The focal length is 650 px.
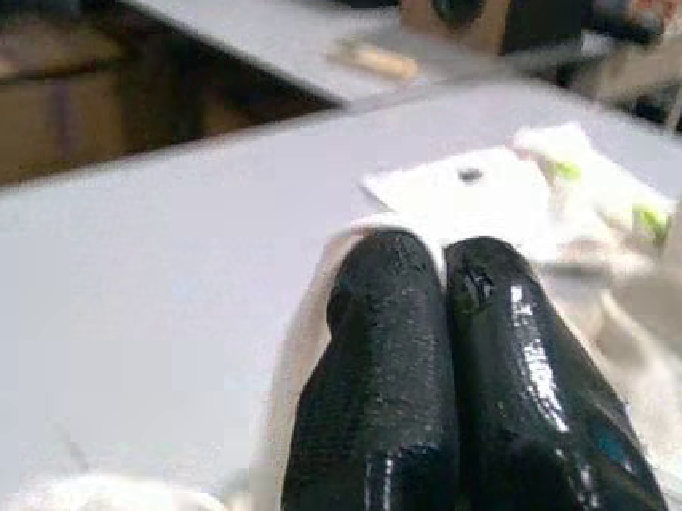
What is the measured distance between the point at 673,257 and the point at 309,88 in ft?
1.75

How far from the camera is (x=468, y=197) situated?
2.005 ft

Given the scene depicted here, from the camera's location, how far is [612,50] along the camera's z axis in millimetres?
1102

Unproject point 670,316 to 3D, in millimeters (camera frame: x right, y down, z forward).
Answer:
(186, 35, 358)

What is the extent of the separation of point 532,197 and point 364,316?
0.58 meters

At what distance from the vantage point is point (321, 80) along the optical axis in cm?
83.3

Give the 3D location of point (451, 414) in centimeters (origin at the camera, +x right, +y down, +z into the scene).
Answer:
(1.1, 1.5, 6.4)

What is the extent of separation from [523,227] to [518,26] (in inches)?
19.28

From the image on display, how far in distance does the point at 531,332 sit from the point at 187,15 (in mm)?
1020

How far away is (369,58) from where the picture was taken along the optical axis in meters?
0.88

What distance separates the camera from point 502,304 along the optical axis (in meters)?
0.07

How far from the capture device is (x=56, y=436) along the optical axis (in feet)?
1.15

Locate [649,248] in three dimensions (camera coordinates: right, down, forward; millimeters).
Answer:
(252, -5, 515)

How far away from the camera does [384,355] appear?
0.219ft

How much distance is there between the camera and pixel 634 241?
1.735 feet

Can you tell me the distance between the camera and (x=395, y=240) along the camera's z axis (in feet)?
0.29

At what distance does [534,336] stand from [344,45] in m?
0.94

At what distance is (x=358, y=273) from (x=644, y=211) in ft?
1.86
